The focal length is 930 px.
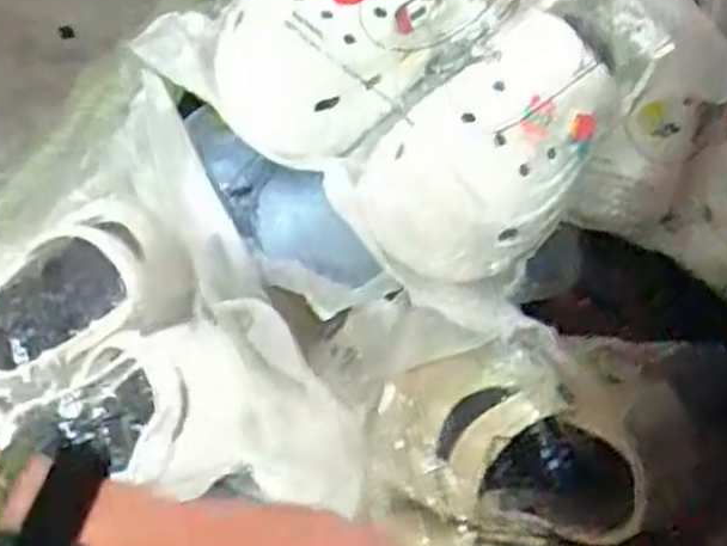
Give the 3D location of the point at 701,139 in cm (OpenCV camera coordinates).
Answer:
(25.1, -10.0, 69.4)

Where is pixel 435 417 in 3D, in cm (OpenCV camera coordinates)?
(4.2, 8.4, 55.0)

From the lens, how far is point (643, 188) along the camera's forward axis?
0.697 meters

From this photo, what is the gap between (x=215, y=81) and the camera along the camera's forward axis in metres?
0.558

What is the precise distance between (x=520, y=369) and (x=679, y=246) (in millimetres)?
223

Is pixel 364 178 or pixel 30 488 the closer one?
pixel 30 488

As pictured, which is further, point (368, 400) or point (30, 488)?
point (368, 400)

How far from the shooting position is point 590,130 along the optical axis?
1.879 feet

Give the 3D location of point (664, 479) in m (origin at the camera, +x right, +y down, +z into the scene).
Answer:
(0.190, 0.130, 0.602)

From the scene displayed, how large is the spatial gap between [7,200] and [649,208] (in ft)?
1.596

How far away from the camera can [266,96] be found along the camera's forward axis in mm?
552

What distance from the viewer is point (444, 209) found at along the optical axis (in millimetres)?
548

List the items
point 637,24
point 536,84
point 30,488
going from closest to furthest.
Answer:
point 30,488, point 536,84, point 637,24

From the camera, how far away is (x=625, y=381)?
2.085ft

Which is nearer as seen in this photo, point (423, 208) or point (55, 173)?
point (423, 208)

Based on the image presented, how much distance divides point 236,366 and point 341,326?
0.077 meters

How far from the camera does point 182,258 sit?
619 millimetres

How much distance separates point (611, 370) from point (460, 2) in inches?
10.43

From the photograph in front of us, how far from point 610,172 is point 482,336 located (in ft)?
0.630

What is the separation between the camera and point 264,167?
630mm

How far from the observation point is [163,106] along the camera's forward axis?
629mm

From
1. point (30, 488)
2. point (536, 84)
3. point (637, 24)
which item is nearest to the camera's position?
point (30, 488)

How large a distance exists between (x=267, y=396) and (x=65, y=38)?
99.0 centimetres
